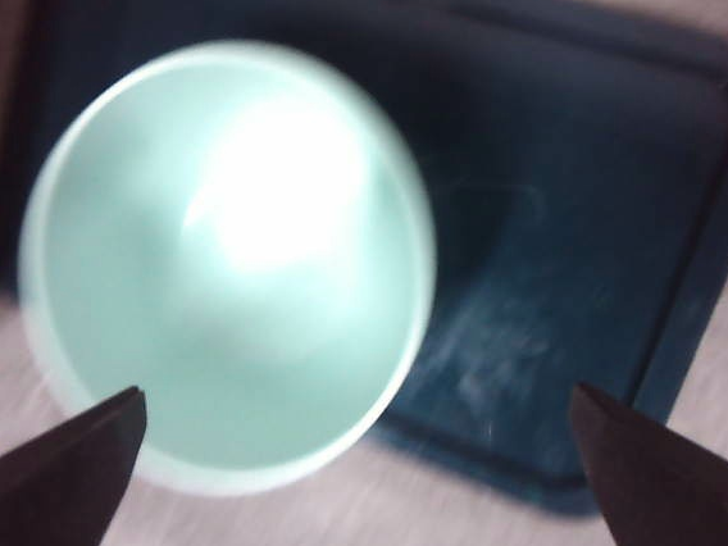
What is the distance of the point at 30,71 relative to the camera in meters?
0.227

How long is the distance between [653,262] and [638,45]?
6.9 cm

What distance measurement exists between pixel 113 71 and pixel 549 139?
163mm

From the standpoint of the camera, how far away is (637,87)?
186 mm

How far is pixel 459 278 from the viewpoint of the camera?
0.204 m

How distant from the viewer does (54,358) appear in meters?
0.174

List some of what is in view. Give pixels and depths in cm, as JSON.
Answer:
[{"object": "dark plate", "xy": [578, 242], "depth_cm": 19.5}, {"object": "empty mint-teal bowl", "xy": [226, 268], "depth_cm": 21.9}]

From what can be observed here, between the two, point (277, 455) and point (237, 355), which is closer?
point (277, 455)

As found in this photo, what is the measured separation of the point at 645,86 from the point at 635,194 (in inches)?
1.35

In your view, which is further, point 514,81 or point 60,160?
point 514,81

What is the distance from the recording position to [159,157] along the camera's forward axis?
18.1cm

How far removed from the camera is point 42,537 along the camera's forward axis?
0.295 ft

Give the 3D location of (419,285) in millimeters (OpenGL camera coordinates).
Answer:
(15, -3, -151)

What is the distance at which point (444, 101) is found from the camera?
0.650 ft

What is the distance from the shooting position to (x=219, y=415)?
0.619 feet

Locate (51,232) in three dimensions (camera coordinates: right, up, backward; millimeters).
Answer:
(-92, 12, -170)

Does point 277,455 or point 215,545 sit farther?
point 215,545
